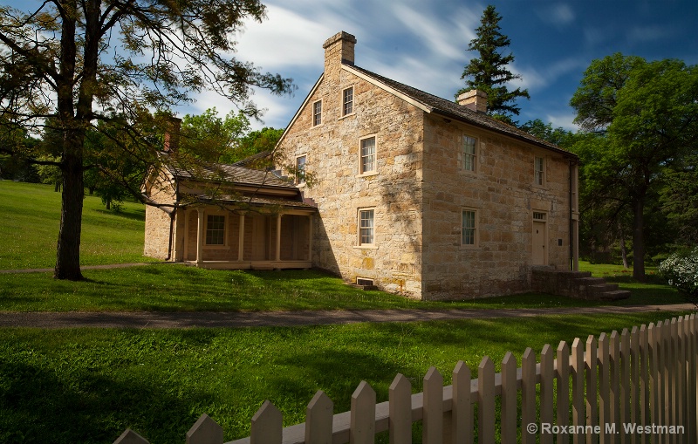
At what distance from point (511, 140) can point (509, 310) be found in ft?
27.2

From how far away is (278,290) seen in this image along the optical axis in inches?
536

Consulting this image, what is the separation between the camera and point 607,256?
49344mm

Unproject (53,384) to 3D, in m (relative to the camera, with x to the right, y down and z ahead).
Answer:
(-3.54, 1.94, 4.88)

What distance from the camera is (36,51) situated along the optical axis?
29.6ft

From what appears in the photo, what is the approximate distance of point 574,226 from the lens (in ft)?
69.7

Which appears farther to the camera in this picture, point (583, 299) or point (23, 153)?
point (583, 299)

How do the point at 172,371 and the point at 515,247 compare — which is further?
the point at 515,247

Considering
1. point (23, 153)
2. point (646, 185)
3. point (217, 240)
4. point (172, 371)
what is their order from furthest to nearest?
point (646, 185) → point (217, 240) → point (23, 153) → point (172, 371)

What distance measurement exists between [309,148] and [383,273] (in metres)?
8.13

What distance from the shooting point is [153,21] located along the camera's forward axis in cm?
1070

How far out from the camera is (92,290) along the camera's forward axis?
10141 millimetres

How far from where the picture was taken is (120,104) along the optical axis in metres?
10.2

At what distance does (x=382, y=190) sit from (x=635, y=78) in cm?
1892

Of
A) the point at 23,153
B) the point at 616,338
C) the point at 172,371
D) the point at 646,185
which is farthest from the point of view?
the point at 646,185

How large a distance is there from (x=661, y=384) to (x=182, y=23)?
1201cm

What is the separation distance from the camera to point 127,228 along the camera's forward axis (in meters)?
35.9

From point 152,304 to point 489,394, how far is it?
352 inches

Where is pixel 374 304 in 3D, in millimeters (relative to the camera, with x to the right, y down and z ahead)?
(773, 2489, 12234)

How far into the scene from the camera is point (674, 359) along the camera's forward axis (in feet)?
11.9

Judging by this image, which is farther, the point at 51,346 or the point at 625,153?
the point at 625,153

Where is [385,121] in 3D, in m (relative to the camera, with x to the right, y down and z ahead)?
(1.45, -4.01, 16.28)

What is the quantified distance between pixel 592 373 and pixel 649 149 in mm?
26185
